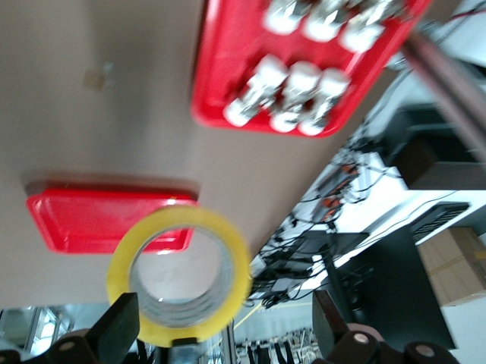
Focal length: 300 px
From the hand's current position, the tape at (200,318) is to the left.
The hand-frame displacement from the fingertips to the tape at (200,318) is 1 inch left, 3 inches down and 5 inches forward.
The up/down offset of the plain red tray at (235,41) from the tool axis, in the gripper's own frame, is 9 inches up.
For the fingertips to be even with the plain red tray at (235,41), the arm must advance 10 inches.
